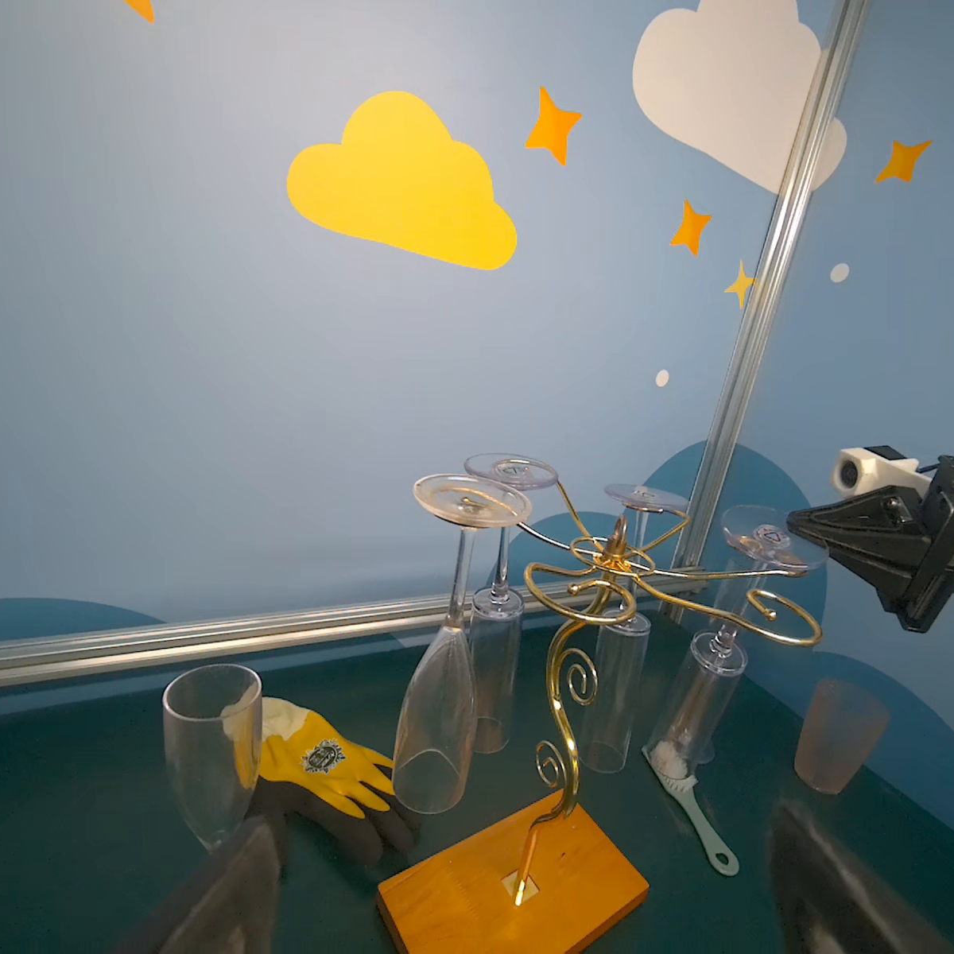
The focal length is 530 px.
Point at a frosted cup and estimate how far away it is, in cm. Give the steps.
Location: (850, 717)
Endpoints: (818, 790), (859, 688)
Size in the image = √((859 − 818)² + (790 − 688)²) = 110 px
True size ≈ 13.0 cm
Distance = focal length × true size ÷ size in the image = 530 × 13.0 ÷ 110 = 62.6 cm
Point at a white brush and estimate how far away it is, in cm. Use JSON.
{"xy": [680, 786], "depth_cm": 61.9}
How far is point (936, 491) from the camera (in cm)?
34.0
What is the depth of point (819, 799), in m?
0.655
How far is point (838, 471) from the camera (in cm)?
44.1
